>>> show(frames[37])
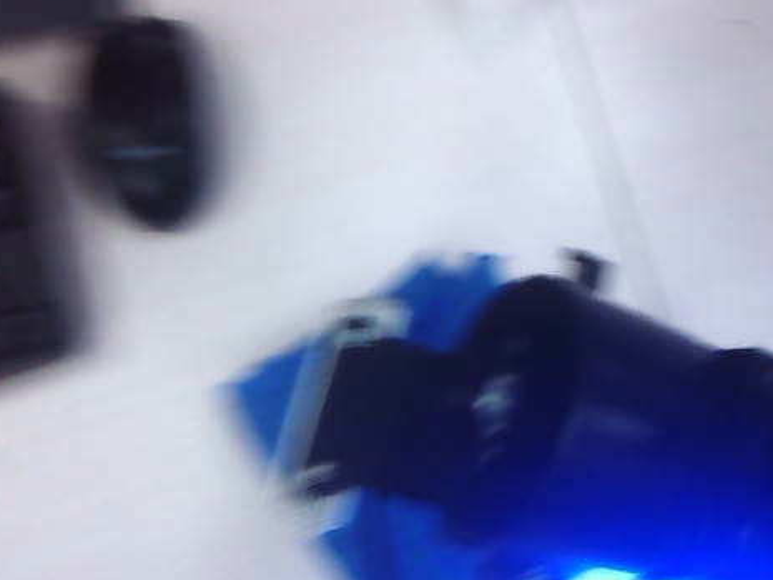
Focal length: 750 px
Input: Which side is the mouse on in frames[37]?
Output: Left
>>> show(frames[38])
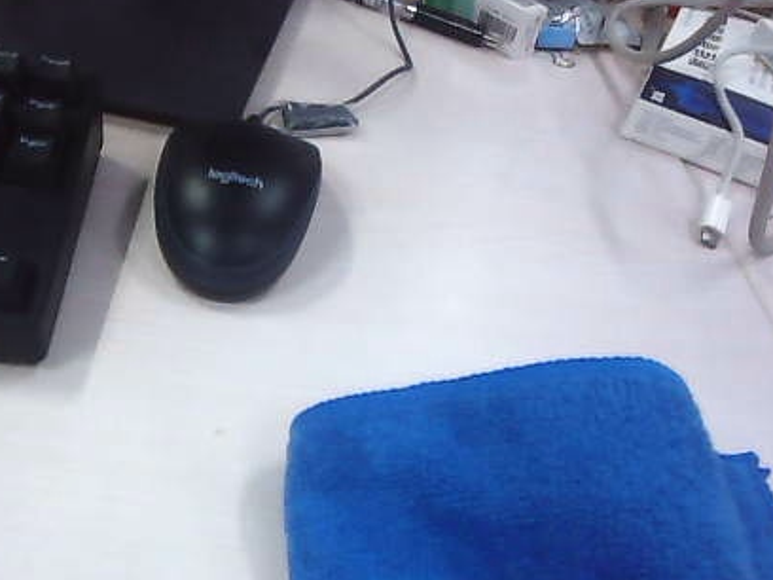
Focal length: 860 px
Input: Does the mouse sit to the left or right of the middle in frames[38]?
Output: Left
